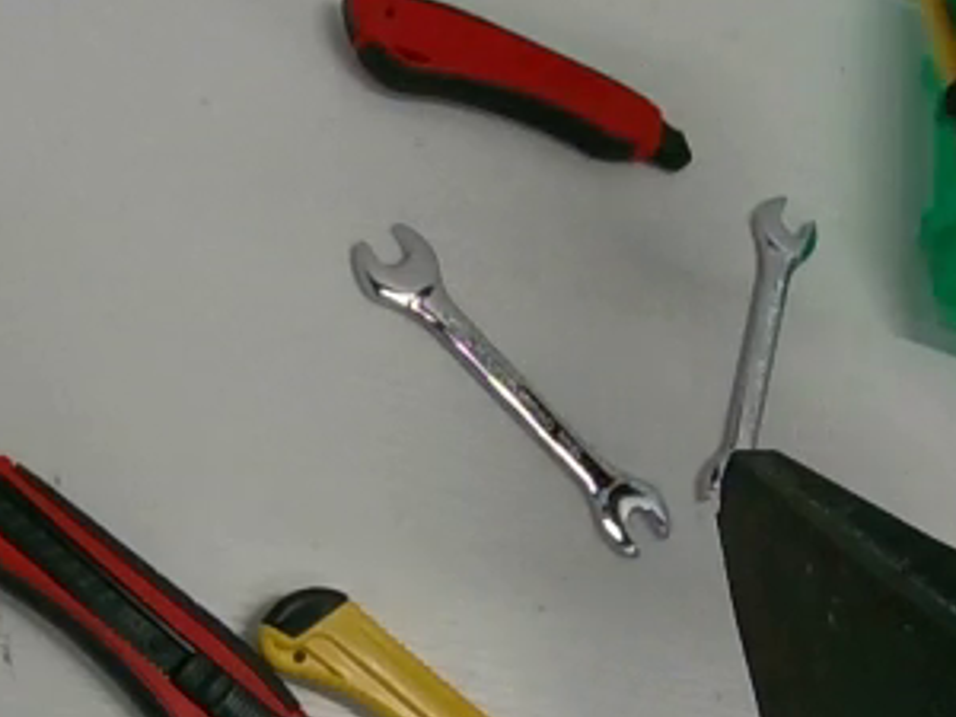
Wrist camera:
### After mirroring the image left-to-right, which would appear higher, the yellow knife @ (317, 638) or the red-and-black utility knife @ (425, 49)?
The red-and-black utility knife

### Is the horizontal gap from the yellow knife @ (317, 638) to the right edge bigger than half the image width?
Yes

### Does dragging the yellow knife @ (317, 638) leftward take it away from the middle of the image?
Yes

